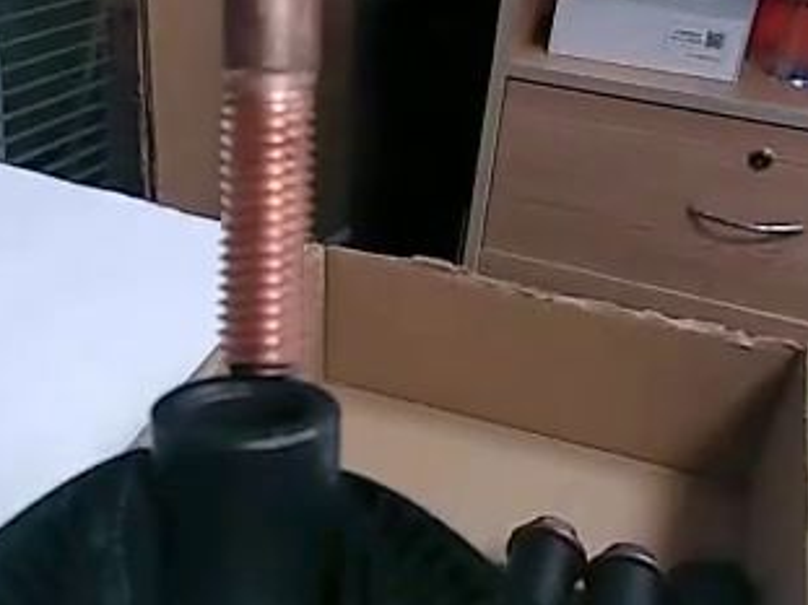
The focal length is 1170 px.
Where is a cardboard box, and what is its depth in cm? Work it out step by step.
Position in the image: (611, 22)
Edge pixels: (556, 7), (749, 31)
Size in pixels = √((749 - 556)² + (31 - 7)²) = 194 px
Physical size ≈ 17.8 cm
Depth = focal length · physical size / size in pixels = 1170 · 17.8 / 194 = 107.4 cm
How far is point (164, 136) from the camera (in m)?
1.175
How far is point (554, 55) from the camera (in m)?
1.147
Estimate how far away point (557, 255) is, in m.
1.170
